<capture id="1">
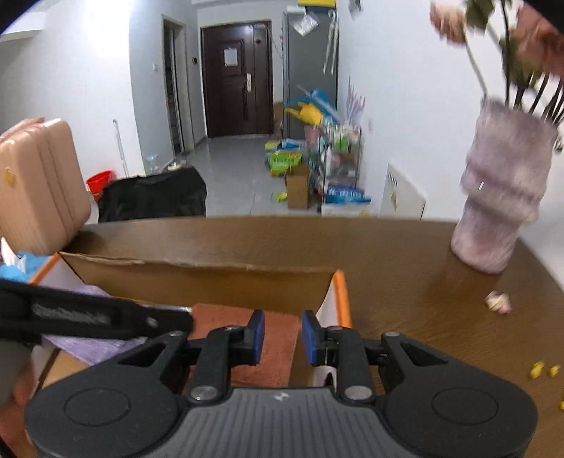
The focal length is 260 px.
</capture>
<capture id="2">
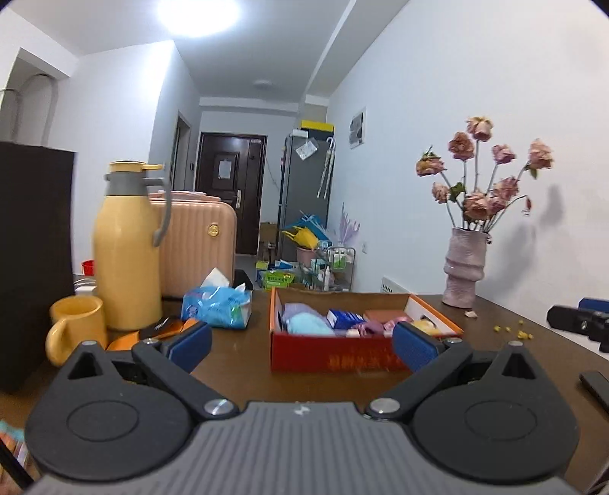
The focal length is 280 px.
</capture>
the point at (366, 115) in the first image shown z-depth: 148 cm
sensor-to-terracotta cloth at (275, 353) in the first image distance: 19 cm
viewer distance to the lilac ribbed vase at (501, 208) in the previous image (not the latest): 24 cm
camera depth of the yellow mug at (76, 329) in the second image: 31 cm
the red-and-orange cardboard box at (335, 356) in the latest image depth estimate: 41 cm
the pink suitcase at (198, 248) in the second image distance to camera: 61 cm
